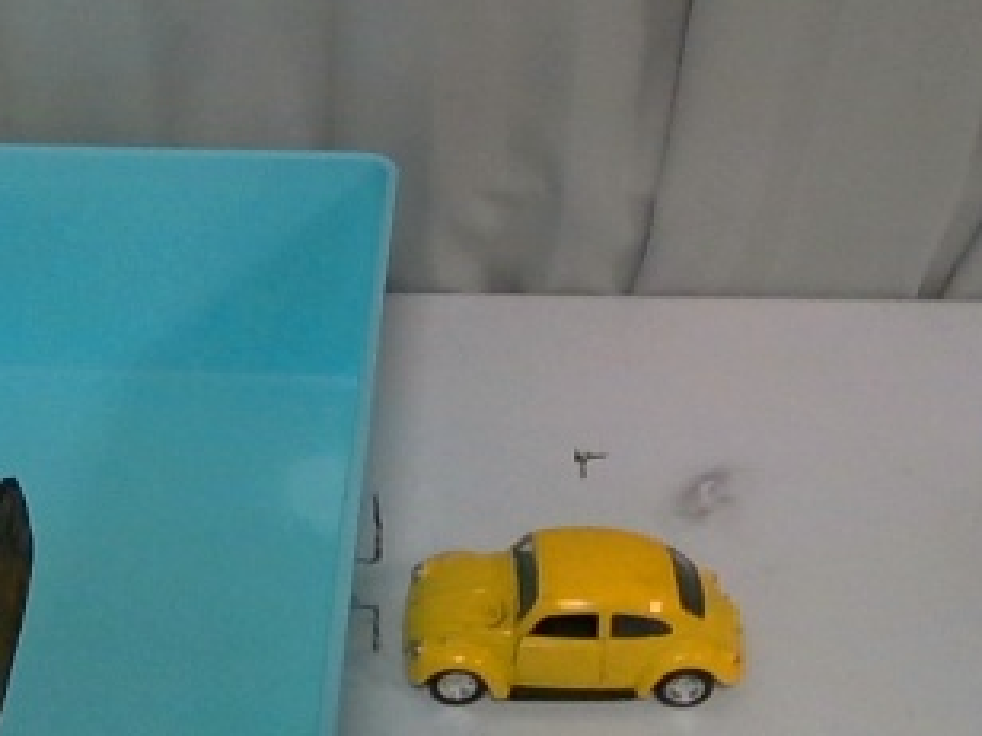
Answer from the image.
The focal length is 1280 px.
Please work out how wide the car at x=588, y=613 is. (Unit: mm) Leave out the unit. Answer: 50
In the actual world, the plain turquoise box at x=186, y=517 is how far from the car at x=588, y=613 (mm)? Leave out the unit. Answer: 152
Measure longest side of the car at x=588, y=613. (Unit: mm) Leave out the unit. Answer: 101
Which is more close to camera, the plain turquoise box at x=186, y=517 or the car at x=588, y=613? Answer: car
